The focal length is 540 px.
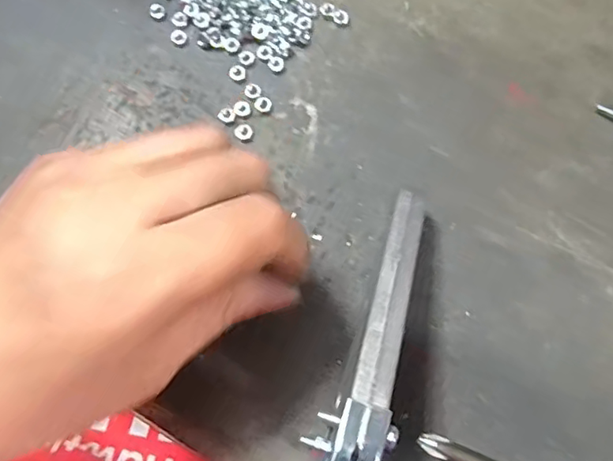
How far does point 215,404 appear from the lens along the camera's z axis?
21.7cm

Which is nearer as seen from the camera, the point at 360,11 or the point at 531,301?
the point at 531,301

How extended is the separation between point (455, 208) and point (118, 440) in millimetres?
312

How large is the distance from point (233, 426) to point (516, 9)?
22.8 cm

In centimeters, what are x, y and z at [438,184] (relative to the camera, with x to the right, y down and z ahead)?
(5.7, -2.0, 23.3)

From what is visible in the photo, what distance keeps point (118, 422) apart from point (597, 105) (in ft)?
1.255

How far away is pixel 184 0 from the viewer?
25.2 centimetres

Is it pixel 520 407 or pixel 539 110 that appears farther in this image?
pixel 539 110

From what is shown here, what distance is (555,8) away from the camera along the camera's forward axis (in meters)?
0.255

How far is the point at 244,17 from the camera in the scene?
248 mm

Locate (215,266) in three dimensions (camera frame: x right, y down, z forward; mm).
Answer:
(-23, 9, 137)

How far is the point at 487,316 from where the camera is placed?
0.221 m

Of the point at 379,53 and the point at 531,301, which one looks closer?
the point at 531,301

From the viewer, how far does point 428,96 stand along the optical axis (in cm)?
24.4

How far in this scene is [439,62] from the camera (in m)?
0.248

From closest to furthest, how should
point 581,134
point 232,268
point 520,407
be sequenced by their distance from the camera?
point 232,268 → point 520,407 → point 581,134

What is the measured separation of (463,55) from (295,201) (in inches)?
4.17

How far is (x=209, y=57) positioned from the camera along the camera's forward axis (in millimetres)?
250

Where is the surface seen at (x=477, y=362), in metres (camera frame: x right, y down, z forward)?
(0.068, 0.052, 0.216)

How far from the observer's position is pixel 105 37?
254mm

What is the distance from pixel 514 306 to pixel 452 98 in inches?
3.76

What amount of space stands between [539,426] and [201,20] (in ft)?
0.740

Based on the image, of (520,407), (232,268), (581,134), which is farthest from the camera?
(581,134)
